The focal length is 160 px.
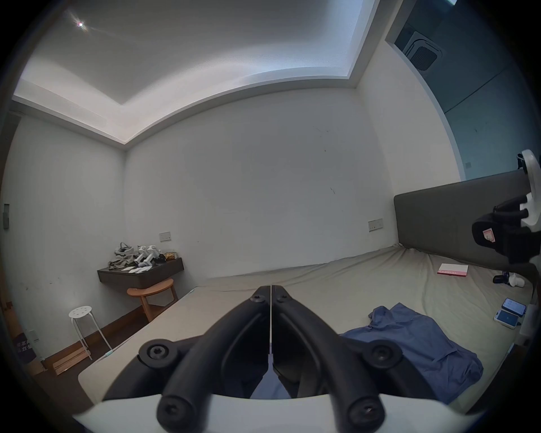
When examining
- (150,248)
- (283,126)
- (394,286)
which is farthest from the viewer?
(283,126)

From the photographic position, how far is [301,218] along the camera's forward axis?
1.415m

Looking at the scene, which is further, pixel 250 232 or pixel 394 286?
pixel 250 232

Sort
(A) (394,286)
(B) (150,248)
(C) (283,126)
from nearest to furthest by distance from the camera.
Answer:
1. (A) (394,286)
2. (B) (150,248)
3. (C) (283,126)

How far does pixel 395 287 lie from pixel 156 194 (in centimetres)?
229.1

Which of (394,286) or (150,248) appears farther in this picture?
(150,248)

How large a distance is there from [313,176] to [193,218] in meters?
1.240

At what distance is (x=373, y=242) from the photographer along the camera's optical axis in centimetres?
134.7

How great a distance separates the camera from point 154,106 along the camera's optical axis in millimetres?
1443

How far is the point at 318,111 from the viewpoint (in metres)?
1.397

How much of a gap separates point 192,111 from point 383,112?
206.5 cm

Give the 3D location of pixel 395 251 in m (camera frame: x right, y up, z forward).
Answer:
(1.121, -0.312, 1.140)

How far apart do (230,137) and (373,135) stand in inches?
59.76

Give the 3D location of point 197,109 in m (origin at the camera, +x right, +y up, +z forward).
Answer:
(-0.843, 1.234, 1.441)

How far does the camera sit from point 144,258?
4.157 ft

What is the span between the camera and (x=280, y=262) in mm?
1429

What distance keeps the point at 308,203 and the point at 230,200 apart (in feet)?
2.377

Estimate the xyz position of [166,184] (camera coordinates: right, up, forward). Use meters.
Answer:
(-1.169, 0.365, 1.536)

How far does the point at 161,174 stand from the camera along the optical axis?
1.544m

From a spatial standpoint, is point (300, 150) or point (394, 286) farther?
point (300, 150)

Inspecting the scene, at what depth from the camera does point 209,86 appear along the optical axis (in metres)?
1.412

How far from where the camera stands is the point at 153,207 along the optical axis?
1.551 metres

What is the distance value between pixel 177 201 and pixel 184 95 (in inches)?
54.13
